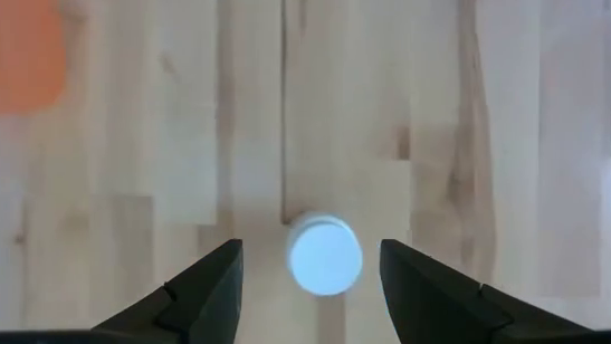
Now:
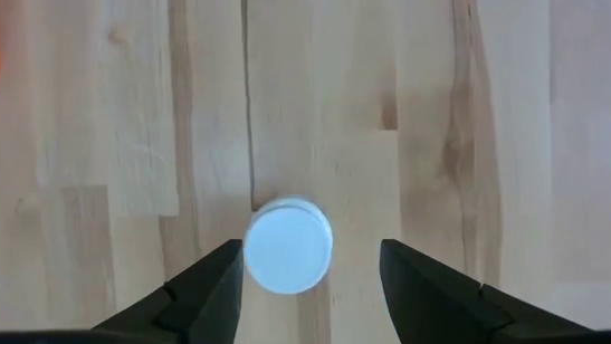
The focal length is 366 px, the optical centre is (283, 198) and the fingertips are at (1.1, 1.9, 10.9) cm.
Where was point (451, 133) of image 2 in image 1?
[456, 166]
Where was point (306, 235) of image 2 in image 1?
[342, 250]
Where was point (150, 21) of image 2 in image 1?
[199, 53]
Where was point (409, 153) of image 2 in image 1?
[419, 180]
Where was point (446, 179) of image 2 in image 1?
[450, 204]
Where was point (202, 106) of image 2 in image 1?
[242, 131]
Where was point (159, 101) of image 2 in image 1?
[203, 123]
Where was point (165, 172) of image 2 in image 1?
[206, 187]
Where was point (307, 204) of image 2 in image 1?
[337, 221]
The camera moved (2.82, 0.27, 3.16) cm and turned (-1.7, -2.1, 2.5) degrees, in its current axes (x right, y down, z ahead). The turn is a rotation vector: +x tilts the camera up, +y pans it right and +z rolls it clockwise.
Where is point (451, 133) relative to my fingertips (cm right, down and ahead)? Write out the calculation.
Same point in image 1: (456, 166)
Lens distortion: small
With the camera's turn undone = (456, 166) rotated by (1.7, 2.1, -2.5) degrees = (471, 146)
Disparity in x = 471 − 451 = 20 px
Pixels from centre = 471 − 283 = 188 px
Depth = (focal length × move right − pixels from centre × move ahead) ÷ disparity = (366 × 2.82 − 188 × 3.16) ÷ 20 = (1032.12 − 594.08) ÷ 20 = 438.04 ÷ 20 = 21.9 cm
Right of the camera = (x − centre x) × depth ÷ focal length = (451 − 283) × 21.9 ÷ 366 = 10.1 cm
Down from the camera = (y − centre y) × depth ÷ focal length = (133 − 198) × 21.9 ÷ 366 = -3.9 cm
From the fingertips = (right, down, depth) − fingertips = (10.1, -3.9, 21.9) − (1.1, 1.9, 10.9) = (9.0, -5.8, 11.0) cm
If I closed now, would that point be between the fingertips? no
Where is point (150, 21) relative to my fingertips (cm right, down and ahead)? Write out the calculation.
Same point in image 1: (199, 53)
Lens distortion: small
With the camera's turn undone = (199, 53) rotated by (1.7, 2.1, -2.5) degrees = (206, 45)
Disparity in x = 206 − 150 = 56 px
Pixels from centre = 206 − 283 = -77 px
Depth = (focal length × move right − pixels from centre × move ahead) ÷ disparity = (366 × 2.82 − (-77) × 3.16) ÷ 56 = (1032.12 − (-243.32)) ÷ 56 = 1275.44 ÷ 56 = 22.8 cm
Right of the camera ≈ -8.4 cm
Down from the camera ≈ -11.1 cm
From the fingertips = (right, down, depth) − fingertips = (-8.4, -11.1, 22.8) − (1.1, 1.9, 10.9) = (-9.5, -13.0, 11.9) cm
If I closed now, would that point be between the fingertips? no
